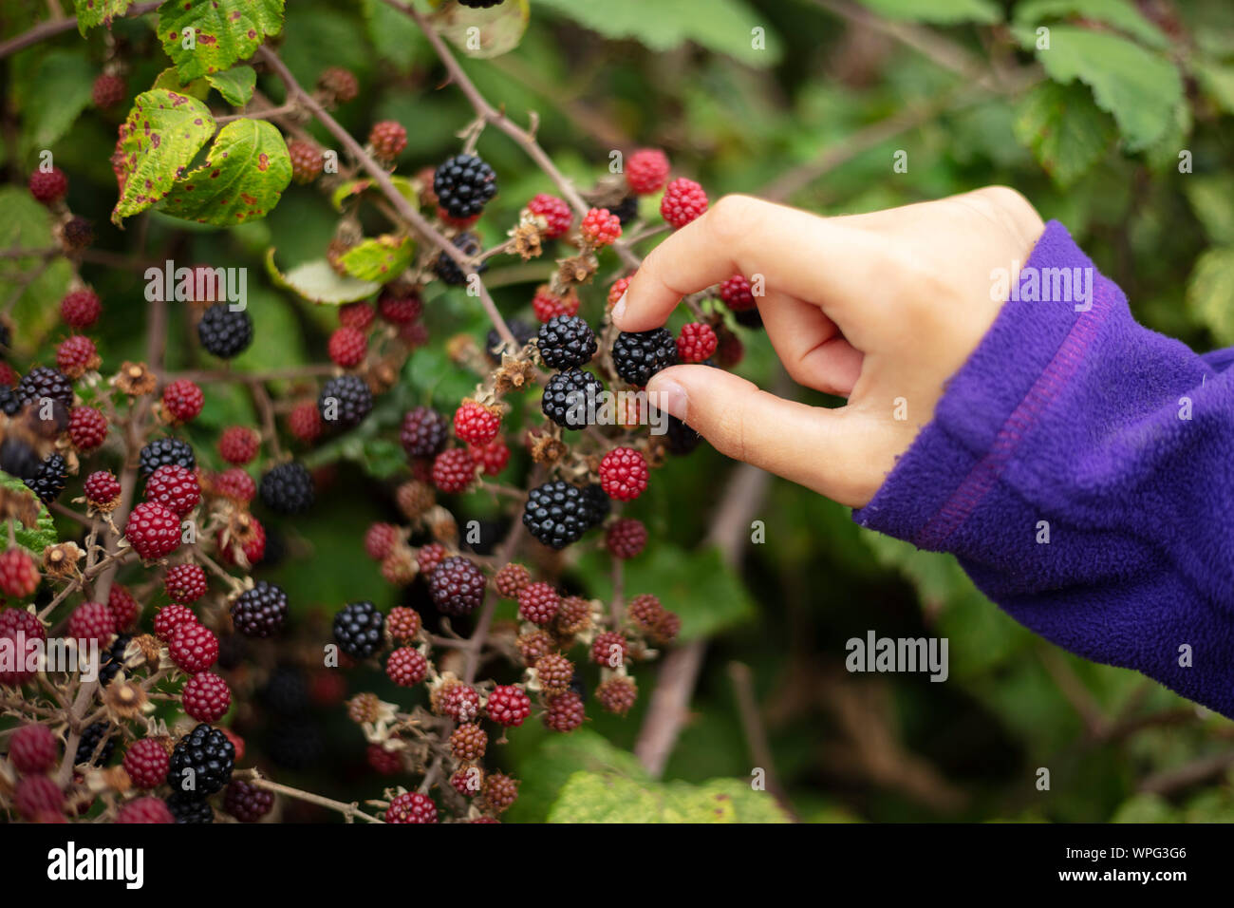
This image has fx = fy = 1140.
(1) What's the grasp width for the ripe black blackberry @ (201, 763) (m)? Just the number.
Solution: 0.016
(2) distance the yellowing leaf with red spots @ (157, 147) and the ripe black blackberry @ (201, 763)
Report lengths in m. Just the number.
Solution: 0.154
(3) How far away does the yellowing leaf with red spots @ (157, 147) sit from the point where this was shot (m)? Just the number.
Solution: 0.289
